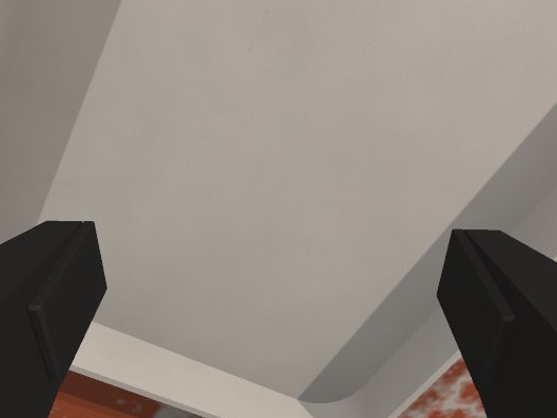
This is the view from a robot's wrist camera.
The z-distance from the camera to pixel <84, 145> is 7.2 in.
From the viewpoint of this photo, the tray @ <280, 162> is 7.4 in away.
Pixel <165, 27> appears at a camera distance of 6.4 in.
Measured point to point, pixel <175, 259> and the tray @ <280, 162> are 2.5 in apart.
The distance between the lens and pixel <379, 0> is 6.3 in.
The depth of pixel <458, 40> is 6.6 in.
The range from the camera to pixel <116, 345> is 8.7 in.
